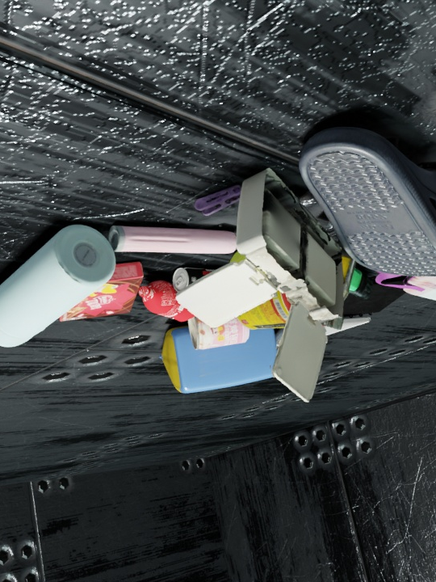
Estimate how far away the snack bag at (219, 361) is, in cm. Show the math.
Endpoints: (161, 358), (275, 358)
Real size ≈ 18.2 cm
Size in the image = 275 - 161 = 114 px
Focal length ≈ 740 px
Depth = focal length · real size / size in the image = 740 · 18.2 / 114 = 118.1 cm
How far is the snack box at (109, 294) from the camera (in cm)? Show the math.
Endpoints: (75, 320), (137, 261)
Real size ≈ 10.1 cm
Size in the image = √((137 - 75)² + (320 - 261)²) = 86 px
Depth = focal length · real size / size in the image = 740 · 10.1 / 86 = 86.9 cm
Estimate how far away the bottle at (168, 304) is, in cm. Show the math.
Endpoints: (152, 281), (179, 322)
Real size ≈ 6.1 cm
Size in the image = √((179 - 152)² + (322 - 281)²) = 49 px
Depth = focal length · real size / size in the image = 740 · 6.1 / 49 = 92.1 cm
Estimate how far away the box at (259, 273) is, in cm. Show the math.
Endpoints: (178, 293), (312, 398)
Real size ≈ 16.2 cm
Size in the image = √((312 - 178)² + (398 - 293)²) = 170 px
Depth = focal length · real size / size in the image = 740 · 16.2 / 170 = 70.5 cm
